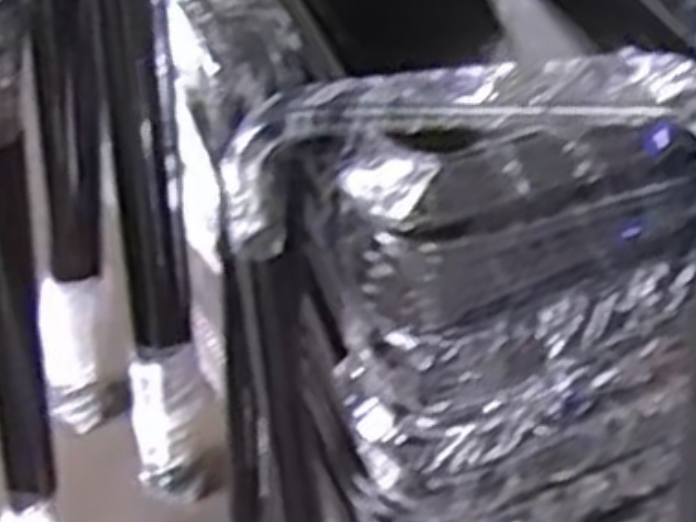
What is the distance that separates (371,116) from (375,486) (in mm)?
440

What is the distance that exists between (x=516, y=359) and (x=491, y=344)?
2.7 centimetres

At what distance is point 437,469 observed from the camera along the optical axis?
1.125 meters

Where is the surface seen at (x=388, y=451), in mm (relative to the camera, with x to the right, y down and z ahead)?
(34, 161, 1147)

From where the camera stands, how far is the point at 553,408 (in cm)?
109.3

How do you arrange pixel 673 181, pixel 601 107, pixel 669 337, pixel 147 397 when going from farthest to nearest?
pixel 147 397
pixel 669 337
pixel 673 181
pixel 601 107

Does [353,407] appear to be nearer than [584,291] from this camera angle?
No

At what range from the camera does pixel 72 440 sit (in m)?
1.763

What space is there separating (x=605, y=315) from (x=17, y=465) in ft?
2.065

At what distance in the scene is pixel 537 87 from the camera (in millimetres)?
871

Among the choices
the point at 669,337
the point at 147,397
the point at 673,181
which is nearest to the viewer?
the point at 673,181

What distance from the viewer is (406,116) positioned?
86.4 centimetres

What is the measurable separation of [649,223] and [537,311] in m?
0.114

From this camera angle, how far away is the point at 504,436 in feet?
3.621

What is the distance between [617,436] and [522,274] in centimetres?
26.0

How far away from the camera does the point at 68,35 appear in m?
1.335

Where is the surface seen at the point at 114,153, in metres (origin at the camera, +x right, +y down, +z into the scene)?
(-0.245, -0.113, 1.419)

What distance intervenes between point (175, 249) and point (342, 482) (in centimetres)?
33.9

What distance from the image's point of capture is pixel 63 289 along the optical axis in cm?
162.3

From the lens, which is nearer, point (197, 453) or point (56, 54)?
point (56, 54)

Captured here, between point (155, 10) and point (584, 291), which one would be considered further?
point (155, 10)

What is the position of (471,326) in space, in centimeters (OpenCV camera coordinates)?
(9.3, 4.9, 101.3)

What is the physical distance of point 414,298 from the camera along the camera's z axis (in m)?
0.988
